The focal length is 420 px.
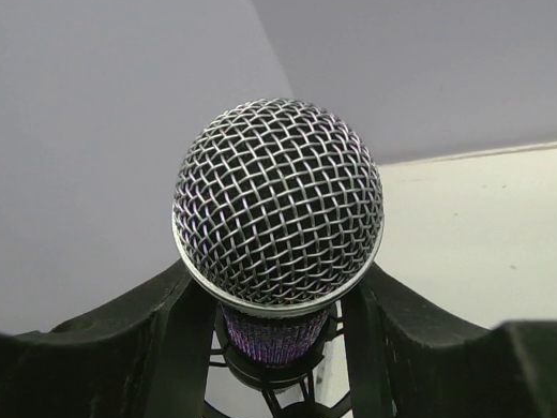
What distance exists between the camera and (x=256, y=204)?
0.279 ft

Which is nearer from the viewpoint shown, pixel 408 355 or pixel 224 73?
pixel 408 355

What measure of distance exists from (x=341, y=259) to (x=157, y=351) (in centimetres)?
4.1

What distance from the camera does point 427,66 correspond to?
1.842 ft

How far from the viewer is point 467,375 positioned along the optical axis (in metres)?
0.04

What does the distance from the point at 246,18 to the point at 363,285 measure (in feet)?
1.64

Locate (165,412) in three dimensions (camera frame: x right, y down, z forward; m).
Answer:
(-0.023, 0.041, 0.087)

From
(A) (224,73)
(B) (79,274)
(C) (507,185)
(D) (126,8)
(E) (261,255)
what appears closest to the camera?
(E) (261,255)

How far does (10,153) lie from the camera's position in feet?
0.78

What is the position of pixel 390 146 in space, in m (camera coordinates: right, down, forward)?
(0.188, -0.105, 0.691)

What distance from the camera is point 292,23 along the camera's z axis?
0.55 metres

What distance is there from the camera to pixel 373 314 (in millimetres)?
84

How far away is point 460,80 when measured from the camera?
1.861 feet

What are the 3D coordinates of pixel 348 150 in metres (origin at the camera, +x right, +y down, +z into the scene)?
(0.016, -0.013, 0.095)

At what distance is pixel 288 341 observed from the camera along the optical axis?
117 millimetres

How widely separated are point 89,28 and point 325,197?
28.3cm

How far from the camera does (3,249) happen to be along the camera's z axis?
231 mm

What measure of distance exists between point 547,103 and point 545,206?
14.8 cm

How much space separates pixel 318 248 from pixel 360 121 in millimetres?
606

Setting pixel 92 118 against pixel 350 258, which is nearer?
pixel 350 258

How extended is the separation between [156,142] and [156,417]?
295mm

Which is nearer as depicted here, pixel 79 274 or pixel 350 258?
pixel 350 258

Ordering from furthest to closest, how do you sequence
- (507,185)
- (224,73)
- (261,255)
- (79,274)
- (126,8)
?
(507,185), (224,73), (126,8), (79,274), (261,255)
